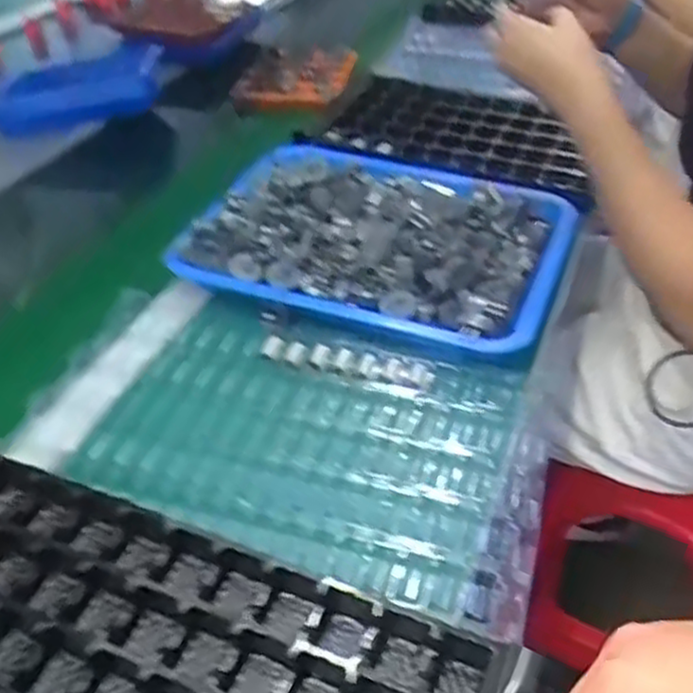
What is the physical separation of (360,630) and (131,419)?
23.2 centimetres

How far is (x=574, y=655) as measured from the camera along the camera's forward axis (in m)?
1.011

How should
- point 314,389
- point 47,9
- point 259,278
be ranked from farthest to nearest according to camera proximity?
point 47,9 > point 259,278 > point 314,389

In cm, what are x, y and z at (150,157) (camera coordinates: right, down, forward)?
(-31.4, -30.2, 121.5)

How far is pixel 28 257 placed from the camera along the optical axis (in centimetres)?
141.5

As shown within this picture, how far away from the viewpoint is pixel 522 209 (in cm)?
72.1

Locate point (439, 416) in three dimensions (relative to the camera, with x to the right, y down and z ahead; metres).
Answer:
(0.068, 0.051, 0.554)

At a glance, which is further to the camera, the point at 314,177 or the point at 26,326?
the point at 26,326

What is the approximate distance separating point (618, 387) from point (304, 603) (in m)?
0.468

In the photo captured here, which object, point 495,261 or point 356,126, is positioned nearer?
point 495,261

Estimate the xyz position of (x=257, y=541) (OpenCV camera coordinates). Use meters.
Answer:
(-0.057, 0.124, 0.482)

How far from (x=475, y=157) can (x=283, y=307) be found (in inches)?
13.23

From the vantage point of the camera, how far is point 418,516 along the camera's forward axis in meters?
0.484

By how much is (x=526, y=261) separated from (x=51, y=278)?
1.073 meters

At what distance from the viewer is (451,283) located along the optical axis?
635 millimetres

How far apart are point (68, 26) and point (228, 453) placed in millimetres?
1162

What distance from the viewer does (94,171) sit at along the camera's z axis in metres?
1.258

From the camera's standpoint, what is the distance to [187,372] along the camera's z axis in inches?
23.18

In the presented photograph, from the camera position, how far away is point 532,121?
89.8cm

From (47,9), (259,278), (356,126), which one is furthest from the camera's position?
(47,9)

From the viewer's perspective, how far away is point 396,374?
0.585 meters

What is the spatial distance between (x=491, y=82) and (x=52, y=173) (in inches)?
28.88

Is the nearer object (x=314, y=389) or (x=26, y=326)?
(x=314, y=389)
